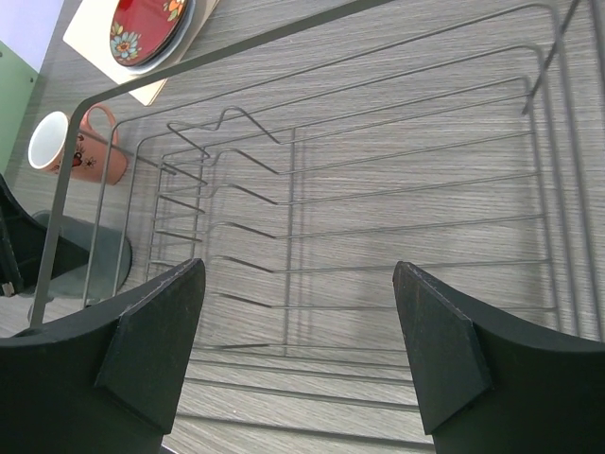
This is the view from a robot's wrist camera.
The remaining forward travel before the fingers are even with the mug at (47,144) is 0.257 meters.
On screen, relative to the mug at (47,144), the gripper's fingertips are lower.
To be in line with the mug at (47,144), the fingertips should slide 0.291 meters left.
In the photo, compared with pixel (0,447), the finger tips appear higher.
